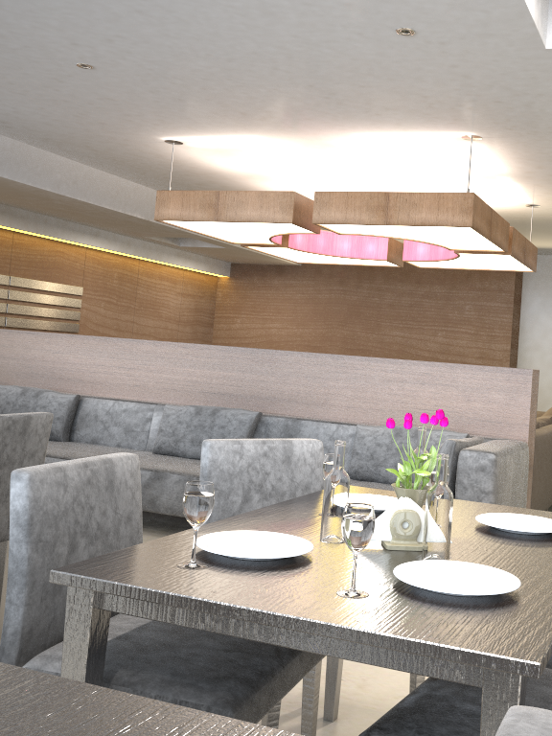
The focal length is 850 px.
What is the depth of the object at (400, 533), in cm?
170.1
